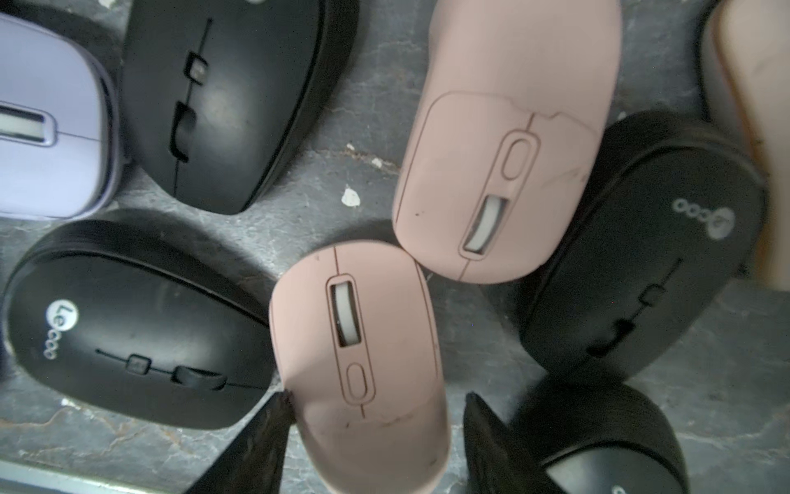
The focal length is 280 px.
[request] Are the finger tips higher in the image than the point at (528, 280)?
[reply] No.
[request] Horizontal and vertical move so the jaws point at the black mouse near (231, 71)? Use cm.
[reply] Left 4.4 centimetres / up 9.5 centimetres.
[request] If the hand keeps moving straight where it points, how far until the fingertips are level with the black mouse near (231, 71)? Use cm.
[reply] ~3.0 centimetres.
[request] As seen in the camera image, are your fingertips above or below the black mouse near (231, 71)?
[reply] Below.
